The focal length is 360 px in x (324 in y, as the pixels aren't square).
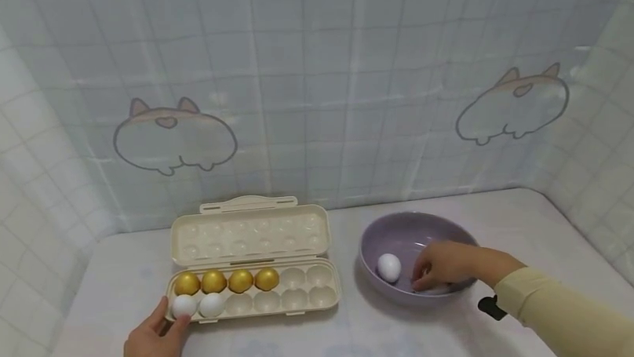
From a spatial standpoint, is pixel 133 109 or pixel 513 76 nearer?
pixel 133 109

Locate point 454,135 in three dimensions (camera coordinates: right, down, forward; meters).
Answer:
(0.263, -0.089, 0.723)

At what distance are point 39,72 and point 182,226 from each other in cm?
35.0

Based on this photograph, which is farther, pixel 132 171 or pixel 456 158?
pixel 456 158

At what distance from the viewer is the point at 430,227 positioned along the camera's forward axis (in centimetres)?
67.6

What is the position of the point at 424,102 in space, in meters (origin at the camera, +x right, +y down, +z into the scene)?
(0.185, -0.144, 0.653)

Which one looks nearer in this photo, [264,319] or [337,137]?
[264,319]

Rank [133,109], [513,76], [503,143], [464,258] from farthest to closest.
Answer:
1. [503,143]
2. [513,76]
3. [133,109]
4. [464,258]

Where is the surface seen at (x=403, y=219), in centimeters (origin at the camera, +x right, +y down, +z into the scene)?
(15.9, 8.5, 68.0)

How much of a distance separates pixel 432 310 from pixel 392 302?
0.223ft

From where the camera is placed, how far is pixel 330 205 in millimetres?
811

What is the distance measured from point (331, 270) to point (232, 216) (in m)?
0.221

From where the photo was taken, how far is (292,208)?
0.712m

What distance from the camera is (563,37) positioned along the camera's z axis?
60.4cm

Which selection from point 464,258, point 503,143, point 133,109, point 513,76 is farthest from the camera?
point 503,143

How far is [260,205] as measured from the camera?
2.300ft

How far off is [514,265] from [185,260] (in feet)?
1.750

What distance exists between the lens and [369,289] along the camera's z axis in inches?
25.67

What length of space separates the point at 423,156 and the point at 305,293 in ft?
1.247

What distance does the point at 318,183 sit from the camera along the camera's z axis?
760 millimetres

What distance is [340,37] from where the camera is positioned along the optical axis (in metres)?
0.547

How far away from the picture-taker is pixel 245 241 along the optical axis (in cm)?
69.3

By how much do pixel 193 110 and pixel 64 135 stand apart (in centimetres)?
24.1
